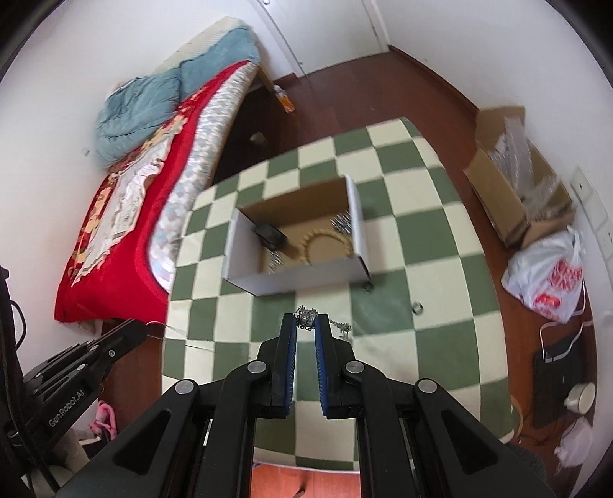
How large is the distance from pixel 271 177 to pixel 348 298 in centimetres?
30.7

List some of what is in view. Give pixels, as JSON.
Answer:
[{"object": "thin silver chain", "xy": [196, 347]}, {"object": "mug", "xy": [581, 397]}, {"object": "cardboard box", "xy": [510, 194]}, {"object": "small pendant", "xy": [343, 328]}, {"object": "plastic bag", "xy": [548, 276]}]

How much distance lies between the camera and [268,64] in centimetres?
163.2

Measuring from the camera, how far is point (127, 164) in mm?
1346

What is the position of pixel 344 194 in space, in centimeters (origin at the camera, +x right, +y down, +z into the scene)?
(5.6, -9.3, 32.4)

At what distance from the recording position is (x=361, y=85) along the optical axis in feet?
4.300

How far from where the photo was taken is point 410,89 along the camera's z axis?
1108 mm

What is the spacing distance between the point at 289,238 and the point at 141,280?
17.69 inches

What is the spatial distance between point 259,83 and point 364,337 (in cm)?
244.0

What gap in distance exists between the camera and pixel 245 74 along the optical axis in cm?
116.1

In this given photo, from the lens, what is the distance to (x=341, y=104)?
4.201 feet

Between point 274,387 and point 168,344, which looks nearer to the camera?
point 274,387

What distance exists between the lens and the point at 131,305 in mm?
686

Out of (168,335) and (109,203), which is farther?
(109,203)

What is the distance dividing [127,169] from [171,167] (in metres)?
1.007

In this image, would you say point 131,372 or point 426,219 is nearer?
point 426,219

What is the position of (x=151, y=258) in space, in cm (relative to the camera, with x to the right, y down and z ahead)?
(-39.4, -0.6, 51.7)

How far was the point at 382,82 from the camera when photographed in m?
1.244
